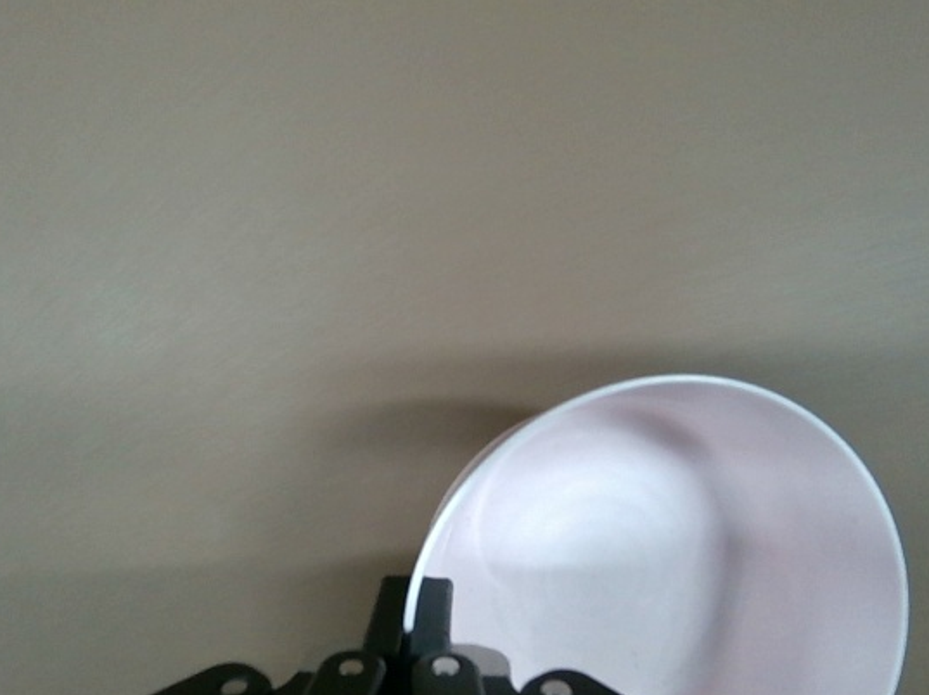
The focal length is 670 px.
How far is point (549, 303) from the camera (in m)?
0.208
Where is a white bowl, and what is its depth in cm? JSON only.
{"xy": [672, 538], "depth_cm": 19.0}
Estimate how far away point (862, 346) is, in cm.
21.5
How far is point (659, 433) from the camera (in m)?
0.182
